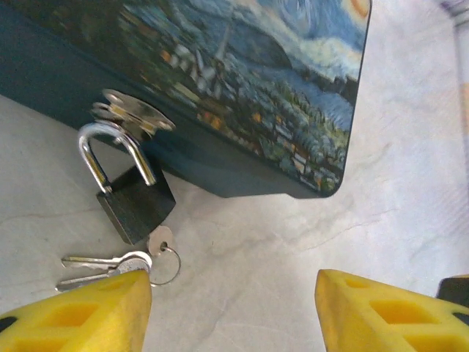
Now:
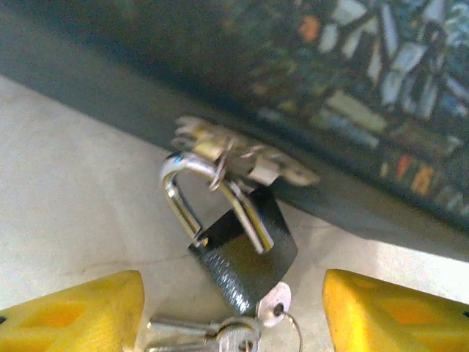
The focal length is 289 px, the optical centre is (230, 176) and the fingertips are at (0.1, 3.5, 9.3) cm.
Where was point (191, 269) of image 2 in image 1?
[95, 219]
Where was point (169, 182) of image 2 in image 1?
[84, 143]
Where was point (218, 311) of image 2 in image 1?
[117, 249]
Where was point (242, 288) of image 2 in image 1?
[137, 224]
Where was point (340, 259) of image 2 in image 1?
[207, 214]
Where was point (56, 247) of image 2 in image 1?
out of view
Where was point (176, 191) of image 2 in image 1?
[88, 150]
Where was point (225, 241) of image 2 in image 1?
[124, 187]
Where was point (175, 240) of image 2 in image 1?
[82, 197]
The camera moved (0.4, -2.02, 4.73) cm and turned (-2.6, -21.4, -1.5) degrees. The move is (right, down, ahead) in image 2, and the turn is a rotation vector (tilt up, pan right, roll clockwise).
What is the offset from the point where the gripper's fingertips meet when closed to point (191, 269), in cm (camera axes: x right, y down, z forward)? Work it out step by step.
Same point in image 1: (95, 219)
Lens distortion: small
With the camera's turn undone = (95, 219) rotated by (2.6, 21.4, 1.5) degrees = (211, 200)
Disparity in y = 200 - 269 = -69 px
Pixels from centre = 200 - 176 = 24 px
Depth = (focal length * move down - pixels from centre * move ahead) / disparity = (289 * (-2.02) - 24 * 4.73) / (-69) = (-583.78 - 113.52) / (-69) = -697.3 / (-69) = 10.1 cm
Right of the camera = (x - centre x) * depth / focal length = (191 - 230) * 10.1 / 289 = -1.4 cm
Down from the camera = (y - centre y) * depth / focal length = (269 - 176) * 10.1 / 289 = 3.3 cm
From the fingertips = (right, down, depth) - fingertips = (-1.4, 3.3, 10.1) - (0.1, 3.5, 9.3) = (-1.5, -0.2, 0.8) cm
Between the fingers? maybe
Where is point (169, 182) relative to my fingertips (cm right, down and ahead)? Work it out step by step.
Same point in image 1: (84, 143)
Lens distortion: small
With the camera's turn undone = (84, 143) rotated by (2.6, 21.4, 1.5) degrees = (203, 132)
Disparity in y = 132 - 182 = -50 px
Pixels from centre = 132 - 176 = -44 px
Depth = (focal length * move down - pixels from centre * move ahead) / disparity = (289 * (-2.02) - (-44) * 4.73) / (-50) = (-583.78 - (-208.12)) / (-50) = -375.66 / (-50) = 7.5 cm
Right of the camera = (x - centre x) * depth / focal length = (169 - 230) * 7.5 / 289 = -1.6 cm
Down from the camera = (y - centre y) * depth / focal length = (182 - 176) * 7.5 / 289 = 0.2 cm
From the fingertips = (right, down, depth) - fingertips = (-1.6, 0.2, 7.5) - (0.1, 3.5, 9.3) = (-1.7, -3.3, -1.8) cm
Between the fingers? no
